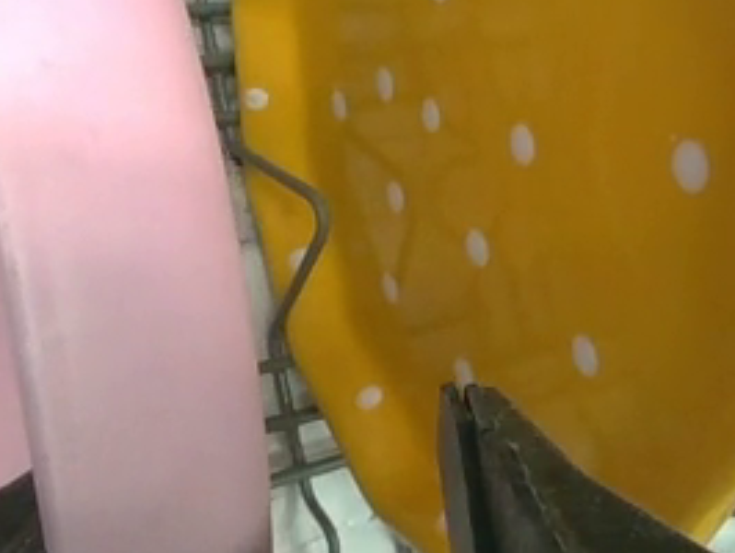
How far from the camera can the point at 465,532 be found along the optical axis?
13.5cm

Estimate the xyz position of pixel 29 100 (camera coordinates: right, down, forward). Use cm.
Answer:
(-2.7, -1.4, 8.6)

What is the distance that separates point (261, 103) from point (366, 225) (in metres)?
0.049

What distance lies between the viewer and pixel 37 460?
0.087m

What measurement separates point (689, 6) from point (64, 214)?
105 mm

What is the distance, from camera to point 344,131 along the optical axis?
0.923 ft

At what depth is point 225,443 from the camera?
98 millimetres

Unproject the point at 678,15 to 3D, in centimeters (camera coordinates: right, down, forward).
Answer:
(4.6, -3.9, 16.1)

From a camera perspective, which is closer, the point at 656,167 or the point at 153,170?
the point at 153,170

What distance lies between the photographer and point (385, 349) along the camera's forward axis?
0.282 meters

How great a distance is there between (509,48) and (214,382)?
5.14 inches

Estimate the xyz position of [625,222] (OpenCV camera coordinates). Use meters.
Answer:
(0.044, -0.009, 0.187)

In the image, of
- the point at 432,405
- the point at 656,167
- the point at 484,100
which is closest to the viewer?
the point at 656,167

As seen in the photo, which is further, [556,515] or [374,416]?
[374,416]

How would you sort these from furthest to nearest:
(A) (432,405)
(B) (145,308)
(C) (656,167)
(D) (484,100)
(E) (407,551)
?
1. (E) (407,551)
2. (A) (432,405)
3. (D) (484,100)
4. (C) (656,167)
5. (B) (145,308)

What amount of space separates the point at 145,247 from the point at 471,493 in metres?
0.055

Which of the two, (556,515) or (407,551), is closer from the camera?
(556,515)

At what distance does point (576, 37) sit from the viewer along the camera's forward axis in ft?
0.620

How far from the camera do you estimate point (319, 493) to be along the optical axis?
307 millimetres

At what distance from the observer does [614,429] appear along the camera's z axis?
0.646 ft

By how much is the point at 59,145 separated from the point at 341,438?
0.675ft

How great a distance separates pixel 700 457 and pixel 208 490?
0.093m

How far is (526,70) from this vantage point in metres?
0.205
